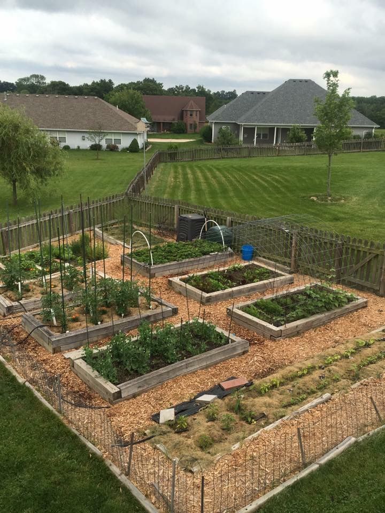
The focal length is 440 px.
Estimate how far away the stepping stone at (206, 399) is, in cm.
624.6
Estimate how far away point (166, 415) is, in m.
5.875
